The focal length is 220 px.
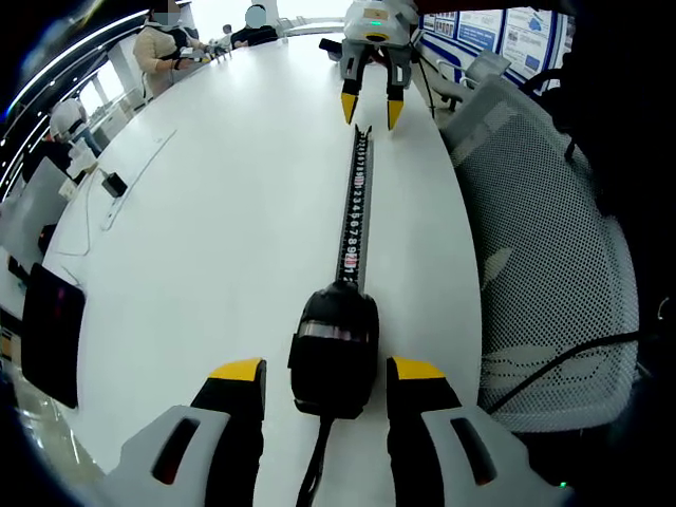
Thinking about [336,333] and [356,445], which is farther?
[356,445]

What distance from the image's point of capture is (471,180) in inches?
10.93

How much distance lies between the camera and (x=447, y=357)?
0.577 feet

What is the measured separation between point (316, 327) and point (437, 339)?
5.59 inches

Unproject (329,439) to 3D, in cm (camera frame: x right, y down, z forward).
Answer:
(-0.4, 15.7, 14.5)

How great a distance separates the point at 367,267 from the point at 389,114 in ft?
0.715

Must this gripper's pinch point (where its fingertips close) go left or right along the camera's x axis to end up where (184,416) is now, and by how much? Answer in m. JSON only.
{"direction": "left", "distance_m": 0.055}

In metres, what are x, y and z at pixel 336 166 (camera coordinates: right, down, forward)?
(0.004, -0.122, 0.281)

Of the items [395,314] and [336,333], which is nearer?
[336,333]

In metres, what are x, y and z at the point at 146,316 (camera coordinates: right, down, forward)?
(-0.230, 0.072, 0.196)

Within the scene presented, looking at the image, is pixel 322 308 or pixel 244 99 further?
pixel 244 99

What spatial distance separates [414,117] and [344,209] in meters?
0.272

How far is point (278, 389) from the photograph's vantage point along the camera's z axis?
16.9cm

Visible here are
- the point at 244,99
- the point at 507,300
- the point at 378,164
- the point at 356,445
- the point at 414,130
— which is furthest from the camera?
the point at 244,99

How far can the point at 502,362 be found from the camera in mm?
158

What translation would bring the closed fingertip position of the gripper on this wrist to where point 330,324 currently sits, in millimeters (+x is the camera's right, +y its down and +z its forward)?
(-5, -27, -13)

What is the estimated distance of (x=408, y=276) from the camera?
0.212 meters

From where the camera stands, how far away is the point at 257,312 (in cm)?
20.1

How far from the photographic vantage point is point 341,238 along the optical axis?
22.9cm

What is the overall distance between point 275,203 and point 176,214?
15.5 cm

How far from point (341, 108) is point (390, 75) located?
0.157 m

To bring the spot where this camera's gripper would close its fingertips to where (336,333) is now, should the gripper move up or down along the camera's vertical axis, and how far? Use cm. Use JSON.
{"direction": "up", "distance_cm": 2.4}

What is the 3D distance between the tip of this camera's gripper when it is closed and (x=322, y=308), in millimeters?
35

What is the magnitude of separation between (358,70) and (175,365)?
43.7cm

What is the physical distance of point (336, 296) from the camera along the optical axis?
0.115 m

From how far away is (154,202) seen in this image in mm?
279

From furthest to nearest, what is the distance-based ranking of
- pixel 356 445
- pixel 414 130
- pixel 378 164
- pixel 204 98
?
1. pixel 204 98
2. pixel 414 130
3. pixel 378 164
4. pixel 356 445
